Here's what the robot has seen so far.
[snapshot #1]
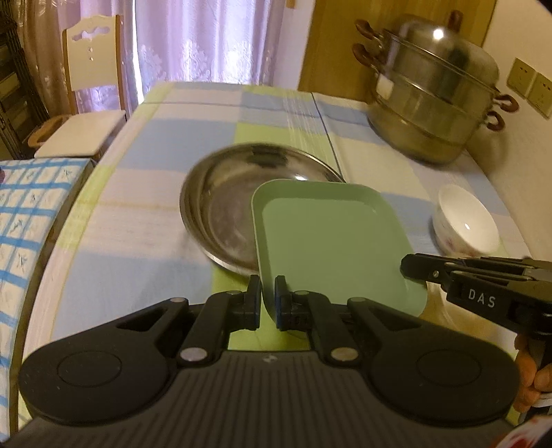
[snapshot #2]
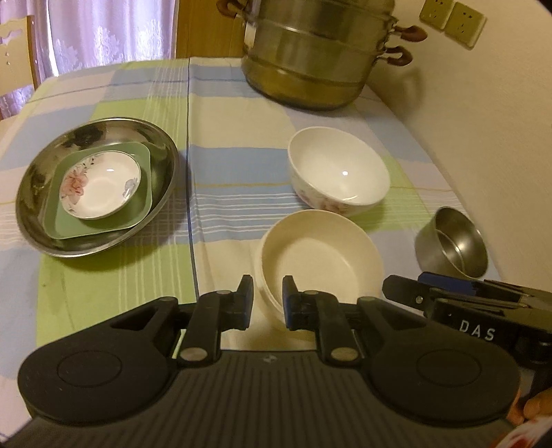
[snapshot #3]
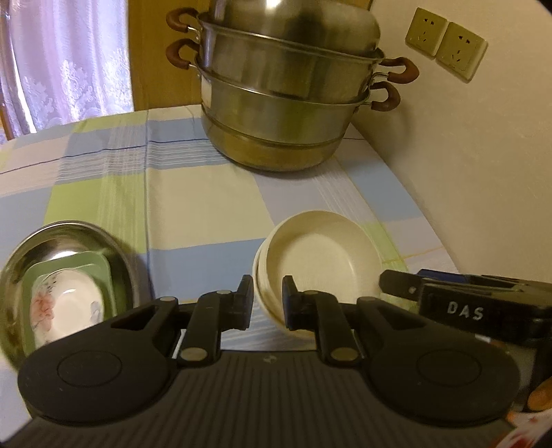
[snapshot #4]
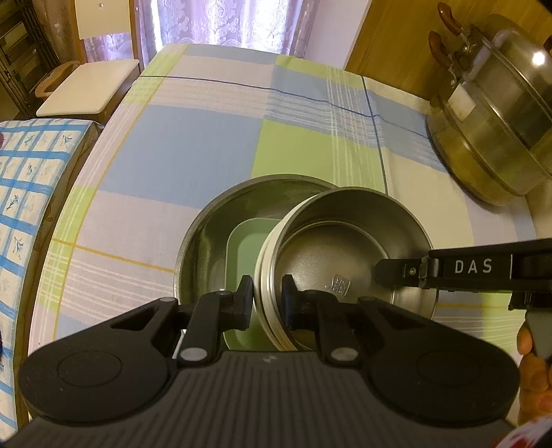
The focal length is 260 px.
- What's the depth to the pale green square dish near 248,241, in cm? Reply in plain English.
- Along the camera's viewing axis, the pale green square dish near 248,241 is 25.0 cm out.
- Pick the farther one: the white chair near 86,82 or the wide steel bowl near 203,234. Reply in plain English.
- Of the white chair near 86,82 and the wide steel bowl near 203,234, the one sitting further away is the white chair.
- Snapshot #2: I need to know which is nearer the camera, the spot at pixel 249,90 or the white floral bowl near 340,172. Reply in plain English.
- Depth-wise, of the spot at pixel 249,90 and the white floral bowl near 340,172, the nearer is the white floral bowl near 340,172.
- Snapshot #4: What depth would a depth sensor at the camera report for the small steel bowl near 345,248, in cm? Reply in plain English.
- The camera is separated from the small steel bowl near 345,248 by 18.1 cm.
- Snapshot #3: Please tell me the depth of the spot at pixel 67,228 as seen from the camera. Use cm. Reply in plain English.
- The depth at the spot at pixel 67,228 is 24.9 cm.
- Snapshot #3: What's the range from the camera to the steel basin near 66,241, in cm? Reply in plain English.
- The steel basin near 66,241 has a depth from the camera of 24.4 cm.
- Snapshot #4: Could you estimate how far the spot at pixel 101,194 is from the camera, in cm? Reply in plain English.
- The spot at pixel 101,194 sits 25.1 cm from the camera.
